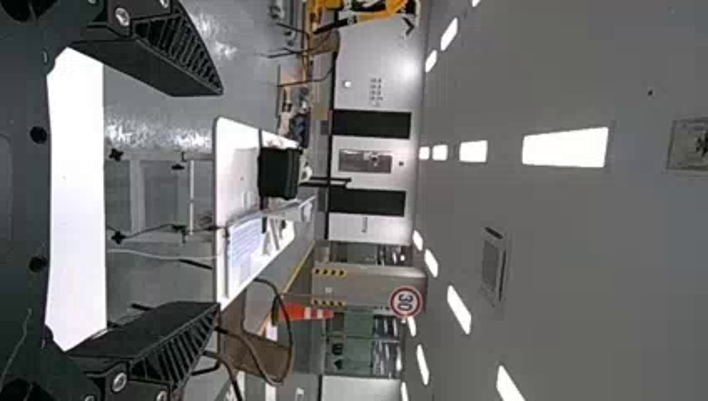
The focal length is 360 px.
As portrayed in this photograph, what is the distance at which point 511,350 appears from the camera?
3.56 m

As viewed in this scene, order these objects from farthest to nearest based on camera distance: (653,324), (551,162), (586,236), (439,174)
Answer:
(439,174) > (551,162) > (586,236) > (653,324)

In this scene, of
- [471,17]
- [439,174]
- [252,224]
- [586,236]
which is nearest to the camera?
[252,224]

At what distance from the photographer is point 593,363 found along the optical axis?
2.36 meters

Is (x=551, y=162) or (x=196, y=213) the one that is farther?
(x=551, y=162)

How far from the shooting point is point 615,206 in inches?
88.09

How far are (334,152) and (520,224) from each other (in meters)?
5.66

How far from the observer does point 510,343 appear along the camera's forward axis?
359.1cm

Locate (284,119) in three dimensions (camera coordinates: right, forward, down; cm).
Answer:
(-87.4, 450.4, -98.8)

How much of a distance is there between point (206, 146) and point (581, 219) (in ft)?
8.93

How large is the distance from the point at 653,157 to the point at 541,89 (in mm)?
1492

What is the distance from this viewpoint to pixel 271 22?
405.9cm

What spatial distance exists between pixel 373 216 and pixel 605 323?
6.60 m

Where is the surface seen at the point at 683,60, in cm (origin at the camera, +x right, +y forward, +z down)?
(166.4, 181.6, -69.8)

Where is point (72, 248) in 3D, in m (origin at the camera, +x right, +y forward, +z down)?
(-0.368, 0.467, 0.065)

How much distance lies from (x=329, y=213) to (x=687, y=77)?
287.58 inches

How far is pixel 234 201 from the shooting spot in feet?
3.94

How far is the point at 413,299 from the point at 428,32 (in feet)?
21.02

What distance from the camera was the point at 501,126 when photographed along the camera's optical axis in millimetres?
4117

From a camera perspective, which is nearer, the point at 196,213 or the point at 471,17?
the point at 196,213

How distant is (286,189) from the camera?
1430 mm

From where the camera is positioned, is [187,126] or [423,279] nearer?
[187,126]

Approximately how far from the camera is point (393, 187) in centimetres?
875.6
